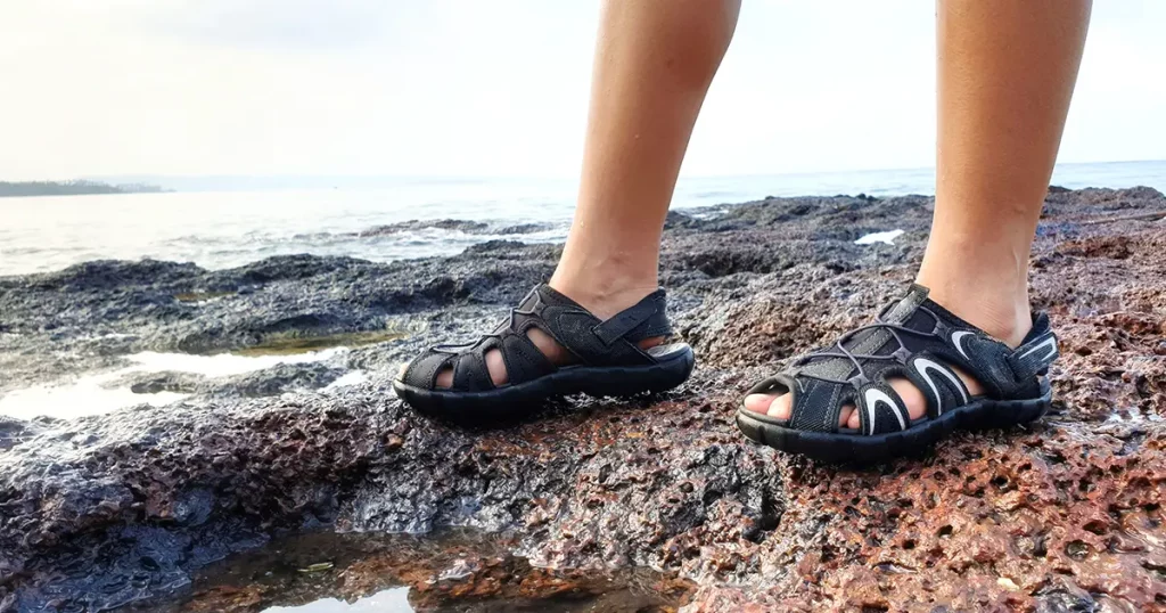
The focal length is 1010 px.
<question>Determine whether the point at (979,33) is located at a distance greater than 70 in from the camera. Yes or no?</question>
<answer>No.</answer>
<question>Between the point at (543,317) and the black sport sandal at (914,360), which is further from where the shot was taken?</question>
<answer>The point at (543,317).</answer>
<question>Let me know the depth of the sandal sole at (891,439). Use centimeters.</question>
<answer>About 79.1 cm.</answer>
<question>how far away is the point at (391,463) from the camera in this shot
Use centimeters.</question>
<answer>About 97.3 cm.</answer>
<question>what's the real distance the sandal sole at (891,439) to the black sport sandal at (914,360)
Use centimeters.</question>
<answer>About 7.7 cm.</answer>
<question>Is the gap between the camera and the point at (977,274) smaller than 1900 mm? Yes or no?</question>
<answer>Yes.</answer>
